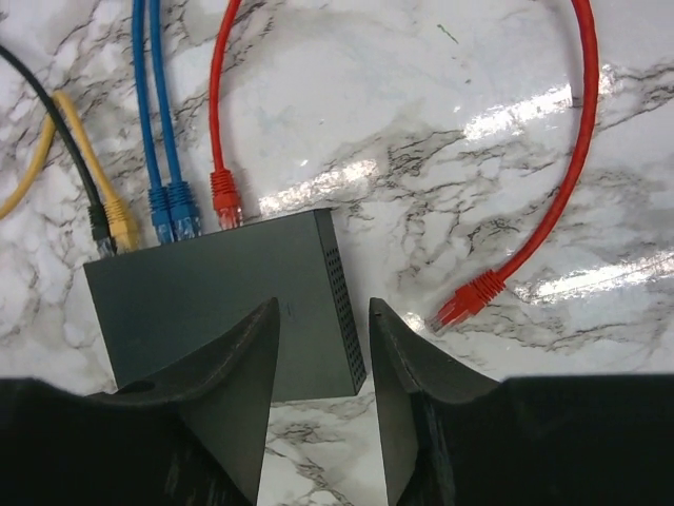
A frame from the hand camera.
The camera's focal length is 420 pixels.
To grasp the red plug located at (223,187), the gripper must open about 14 mm.
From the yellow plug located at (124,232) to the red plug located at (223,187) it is 74 mm.
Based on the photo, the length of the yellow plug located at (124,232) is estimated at 33 mm.
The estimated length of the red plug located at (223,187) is 32 mm.
